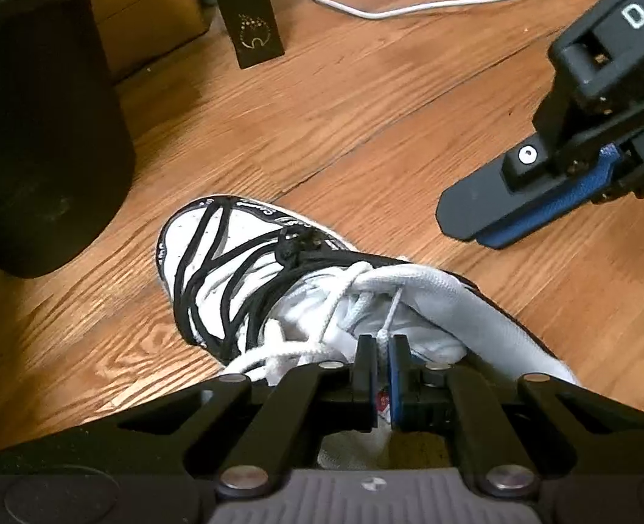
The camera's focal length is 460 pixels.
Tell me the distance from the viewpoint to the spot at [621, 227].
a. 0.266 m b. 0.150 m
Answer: a.
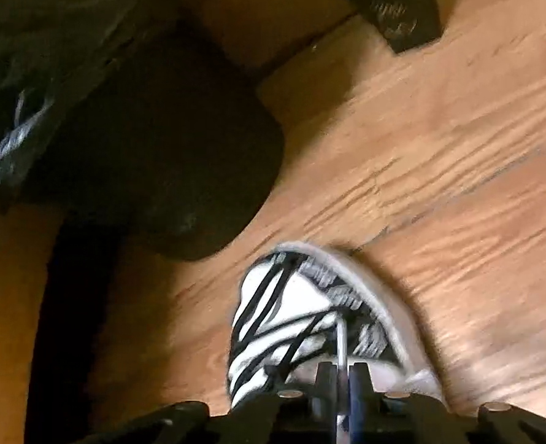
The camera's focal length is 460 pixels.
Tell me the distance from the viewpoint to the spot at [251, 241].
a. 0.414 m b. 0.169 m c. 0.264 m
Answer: a.
